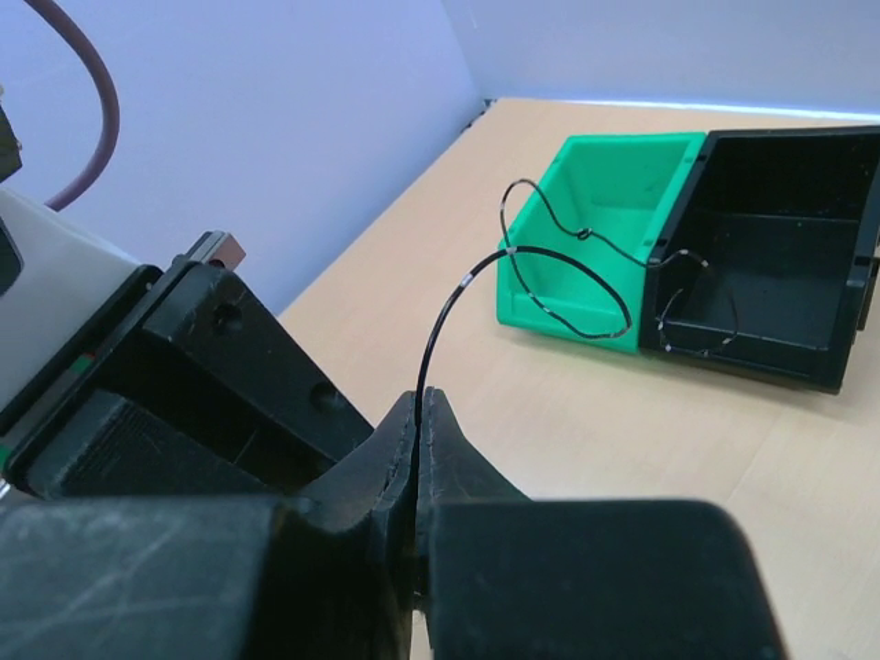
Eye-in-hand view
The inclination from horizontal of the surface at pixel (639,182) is 87°.
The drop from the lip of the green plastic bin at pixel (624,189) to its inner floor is 3.0 in.
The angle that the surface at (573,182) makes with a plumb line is 4°.
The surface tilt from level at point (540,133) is 0°.
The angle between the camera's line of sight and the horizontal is 43°.
